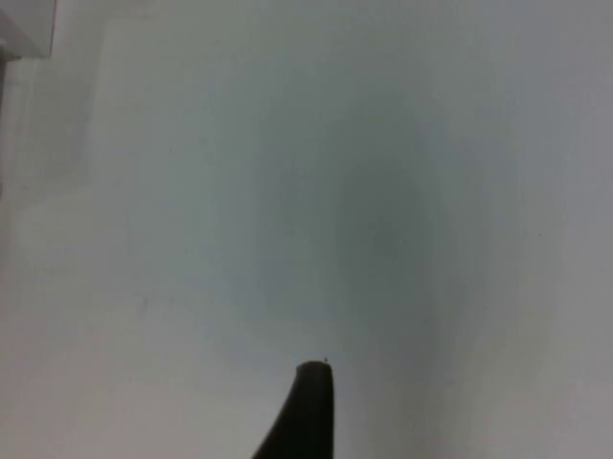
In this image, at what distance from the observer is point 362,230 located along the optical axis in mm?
358

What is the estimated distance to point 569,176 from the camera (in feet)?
1.195

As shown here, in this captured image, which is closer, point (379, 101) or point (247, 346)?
point (247, 346)

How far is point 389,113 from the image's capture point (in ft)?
1.227

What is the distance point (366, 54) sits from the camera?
0.382 metres

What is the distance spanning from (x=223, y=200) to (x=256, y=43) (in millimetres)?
109

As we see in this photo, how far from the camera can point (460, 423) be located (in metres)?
0.334

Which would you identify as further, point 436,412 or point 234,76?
point 234,76

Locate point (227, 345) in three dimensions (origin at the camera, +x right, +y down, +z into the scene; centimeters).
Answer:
(-4.6, 5.9, 34.5)

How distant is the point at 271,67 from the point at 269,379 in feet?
0.652

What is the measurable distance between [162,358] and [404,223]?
16.6 cm

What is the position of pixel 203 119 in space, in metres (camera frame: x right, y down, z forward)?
(-0.065, -0.082, 0.374)

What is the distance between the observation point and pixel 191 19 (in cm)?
38.9

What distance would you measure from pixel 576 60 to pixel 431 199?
134 millimetres

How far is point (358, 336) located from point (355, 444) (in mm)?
61

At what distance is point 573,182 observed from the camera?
0.363m

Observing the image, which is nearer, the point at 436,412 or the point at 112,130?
the point at 436,412

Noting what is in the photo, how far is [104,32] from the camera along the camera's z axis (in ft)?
1.273

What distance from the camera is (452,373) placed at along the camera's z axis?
0.340 meters

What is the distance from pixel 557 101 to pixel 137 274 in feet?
0.933

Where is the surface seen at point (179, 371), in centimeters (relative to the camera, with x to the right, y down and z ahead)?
(-7.3, 7.3, 34.2)
